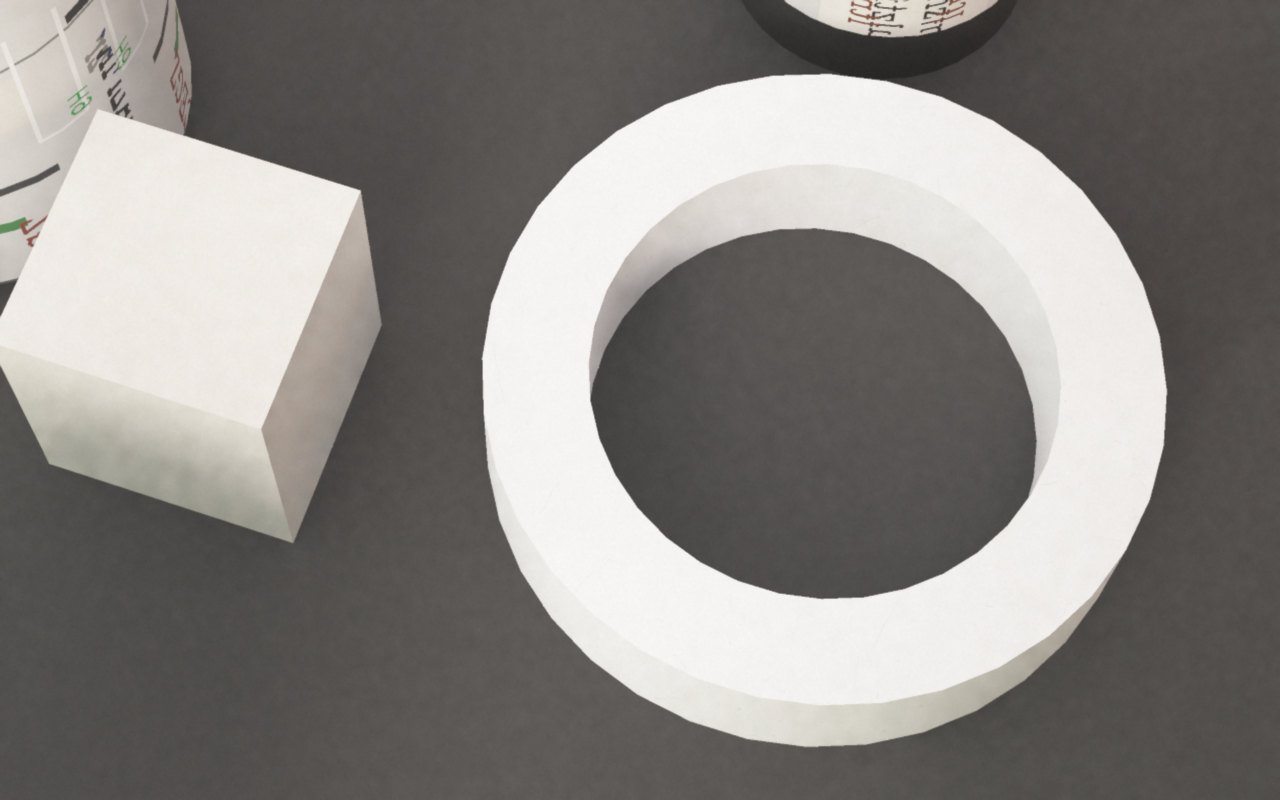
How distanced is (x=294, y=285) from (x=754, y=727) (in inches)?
3.96

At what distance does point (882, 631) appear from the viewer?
1.353ft

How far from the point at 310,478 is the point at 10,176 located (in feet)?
0.22

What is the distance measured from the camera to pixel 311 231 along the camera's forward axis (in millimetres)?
407

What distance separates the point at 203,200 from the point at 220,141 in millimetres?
63

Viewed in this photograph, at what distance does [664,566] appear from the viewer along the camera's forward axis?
0.42 metres

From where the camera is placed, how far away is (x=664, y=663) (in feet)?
1.35

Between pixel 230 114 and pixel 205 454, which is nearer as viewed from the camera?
pixel 205 454

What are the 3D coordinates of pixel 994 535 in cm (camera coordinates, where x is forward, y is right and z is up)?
(44.4, 5.9, -2.3)

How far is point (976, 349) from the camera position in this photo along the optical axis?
0.46m

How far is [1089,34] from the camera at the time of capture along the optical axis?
18.97 inches

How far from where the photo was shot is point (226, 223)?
0.41 meters

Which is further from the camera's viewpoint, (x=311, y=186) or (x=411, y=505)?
(x=411, y=505)

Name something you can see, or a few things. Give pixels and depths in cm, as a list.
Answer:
- block (193, 324): 40.1 cm

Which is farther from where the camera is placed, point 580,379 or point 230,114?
point 230,114

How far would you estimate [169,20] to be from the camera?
44.2 centimetres

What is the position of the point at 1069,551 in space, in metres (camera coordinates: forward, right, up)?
(0.418, 0.067, -0.024)

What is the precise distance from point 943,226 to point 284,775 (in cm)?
14.2
